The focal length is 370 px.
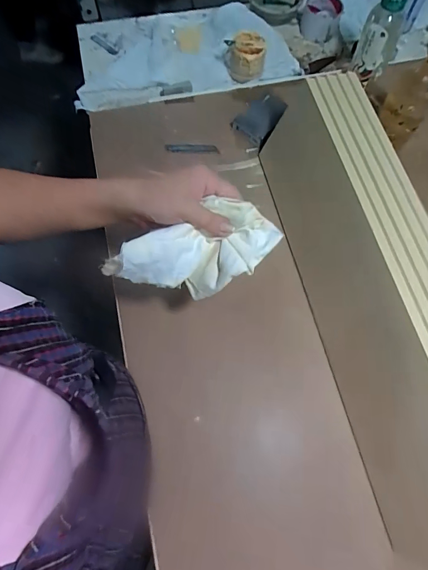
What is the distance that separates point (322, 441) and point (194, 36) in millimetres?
873

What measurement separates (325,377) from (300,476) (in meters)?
0.138

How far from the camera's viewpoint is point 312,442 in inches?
19.89

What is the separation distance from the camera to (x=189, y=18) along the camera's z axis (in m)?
0.875

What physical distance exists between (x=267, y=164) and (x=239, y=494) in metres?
0.522

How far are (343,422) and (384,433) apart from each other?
50 millimetres

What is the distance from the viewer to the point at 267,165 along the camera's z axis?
65.6cm

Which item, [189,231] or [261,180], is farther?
[261,180]

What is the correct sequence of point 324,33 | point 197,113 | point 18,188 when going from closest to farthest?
point 18,188 < point 197,113 < point 324,33

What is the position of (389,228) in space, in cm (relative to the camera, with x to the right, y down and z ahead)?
(22.4, -7.2, 47.5)

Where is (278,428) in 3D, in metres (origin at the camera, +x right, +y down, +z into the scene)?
(0.089, 0.199, 0.517)

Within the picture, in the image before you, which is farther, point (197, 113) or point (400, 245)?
point (197, 113)

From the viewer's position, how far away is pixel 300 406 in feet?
1.674

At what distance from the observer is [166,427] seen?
0.537 meters

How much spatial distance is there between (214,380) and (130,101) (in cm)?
60.0

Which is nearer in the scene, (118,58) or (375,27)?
(375,27)

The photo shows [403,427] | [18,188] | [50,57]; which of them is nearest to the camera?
[18,188]

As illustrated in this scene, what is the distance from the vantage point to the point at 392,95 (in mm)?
602

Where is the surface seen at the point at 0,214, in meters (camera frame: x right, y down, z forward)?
(-0.242, -0.081, 0.424)

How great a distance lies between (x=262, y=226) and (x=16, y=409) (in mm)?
288

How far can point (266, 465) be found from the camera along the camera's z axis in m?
0.515

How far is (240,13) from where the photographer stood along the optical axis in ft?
2.704

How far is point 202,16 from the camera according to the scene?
2.901 ft
